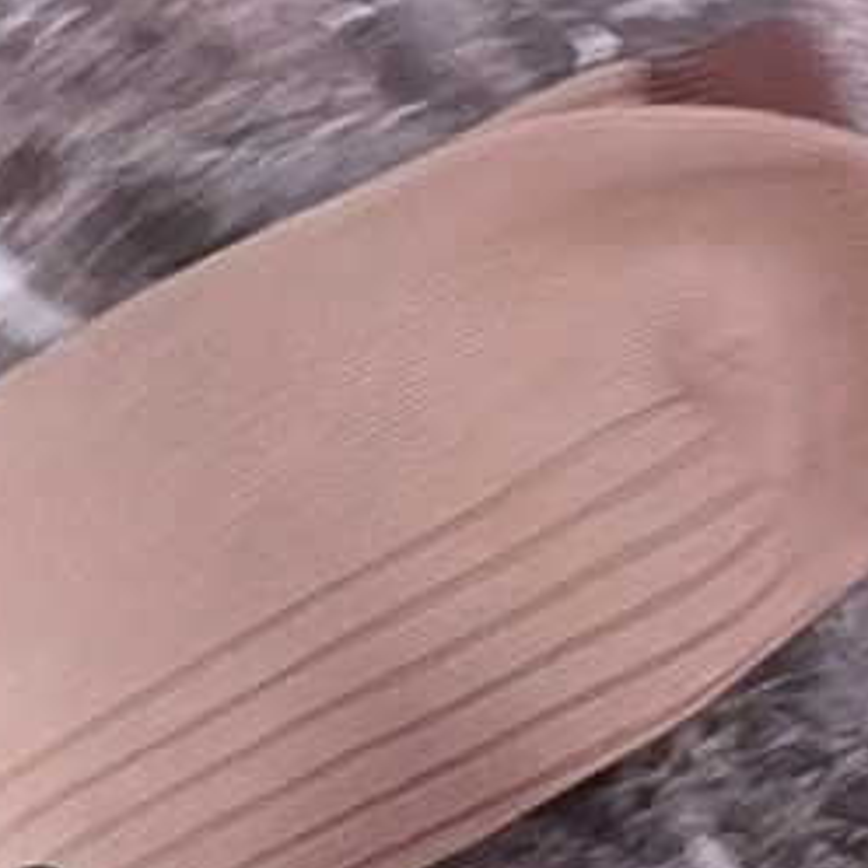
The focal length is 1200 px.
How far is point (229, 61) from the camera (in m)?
0.154
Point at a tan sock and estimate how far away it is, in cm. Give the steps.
Location: (404, 509)
Opposite edges: (189, 270), (480, 837)
Apparent size = sqrt((480 - 189)^2 + (837 - 270)^2) = 637 px
Real size ≈ 7.6 cm
Depth = focal length * real size / apparent size = 1200 * 7.6 / 637 = 14.3 cm
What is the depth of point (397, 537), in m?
0.140
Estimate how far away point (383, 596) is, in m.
0.140
